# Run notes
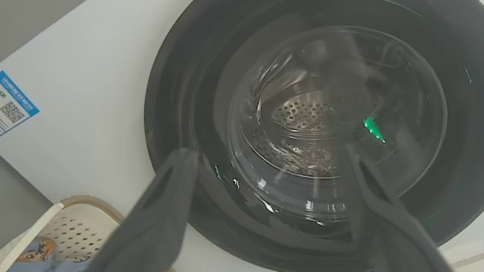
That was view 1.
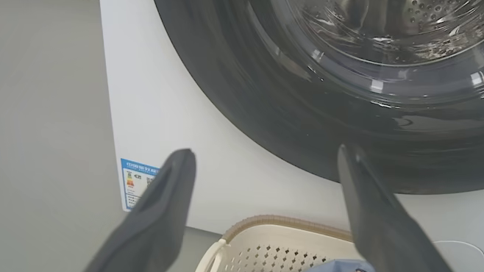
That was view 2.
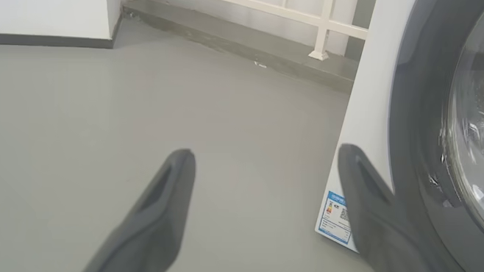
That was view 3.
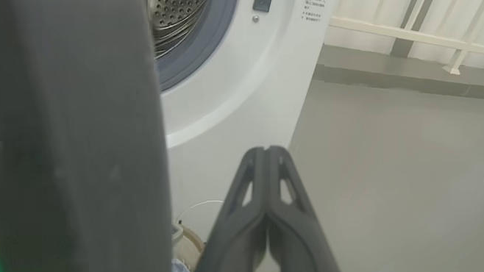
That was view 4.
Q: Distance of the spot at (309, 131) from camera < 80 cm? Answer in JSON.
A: {"answer": false}
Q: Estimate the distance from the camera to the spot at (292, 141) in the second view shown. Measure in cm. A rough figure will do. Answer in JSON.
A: {"answer_cm": 37}
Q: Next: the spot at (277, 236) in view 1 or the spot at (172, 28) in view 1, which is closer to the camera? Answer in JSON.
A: {"answer": "spot at (172, 28) in view 1"}
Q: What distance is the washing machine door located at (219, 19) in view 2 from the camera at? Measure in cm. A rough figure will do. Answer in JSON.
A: {"answer_cm": 31}
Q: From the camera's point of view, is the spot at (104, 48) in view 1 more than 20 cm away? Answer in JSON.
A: {"answer": true}
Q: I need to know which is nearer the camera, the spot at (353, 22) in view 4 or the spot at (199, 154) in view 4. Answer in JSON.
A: {"answer": "spot at (199, 154) in view 4"}
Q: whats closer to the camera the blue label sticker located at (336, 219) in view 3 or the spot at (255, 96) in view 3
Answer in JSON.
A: {"answer": "blue label sticker located at (336, 219) in view 3"}
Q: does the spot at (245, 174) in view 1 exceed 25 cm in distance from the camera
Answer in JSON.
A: {"answer": true}
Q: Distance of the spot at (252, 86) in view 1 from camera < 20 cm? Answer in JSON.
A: {"answer": false}
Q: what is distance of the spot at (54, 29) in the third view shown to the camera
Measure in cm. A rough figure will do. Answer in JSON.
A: {"answer_cm": 134}
